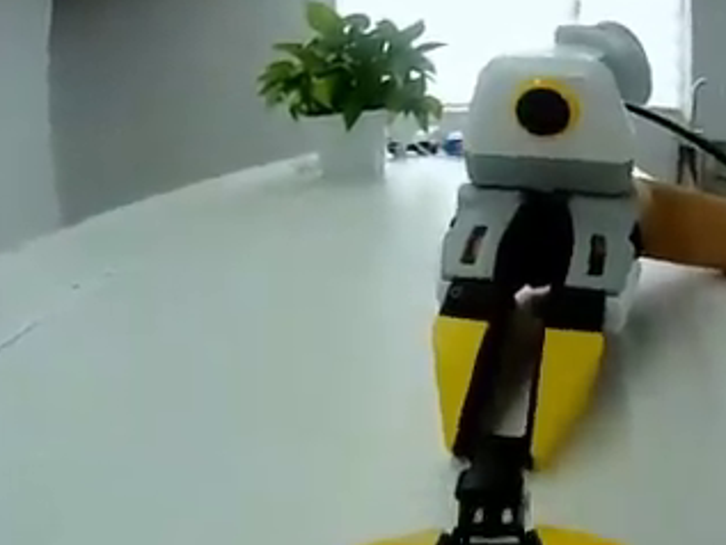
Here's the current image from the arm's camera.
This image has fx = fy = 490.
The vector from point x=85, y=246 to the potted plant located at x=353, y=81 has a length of 22.1 in.
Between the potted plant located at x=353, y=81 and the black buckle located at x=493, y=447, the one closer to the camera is the black buckle.
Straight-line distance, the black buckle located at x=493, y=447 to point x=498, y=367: 2.5 in.
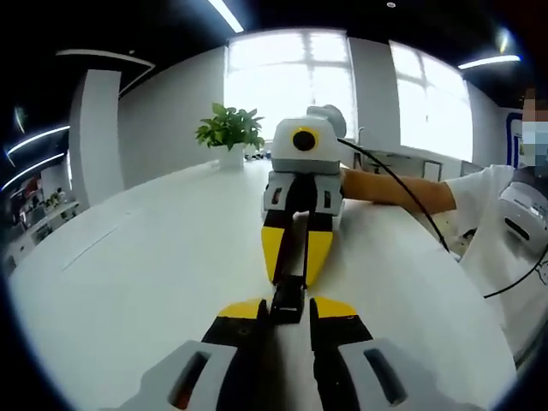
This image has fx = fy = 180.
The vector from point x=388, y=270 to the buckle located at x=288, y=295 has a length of 4.0 in.
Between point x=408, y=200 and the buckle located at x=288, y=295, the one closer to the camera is the buckle located at x=288, y=295.
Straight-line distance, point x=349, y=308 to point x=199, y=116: 107.0 in.
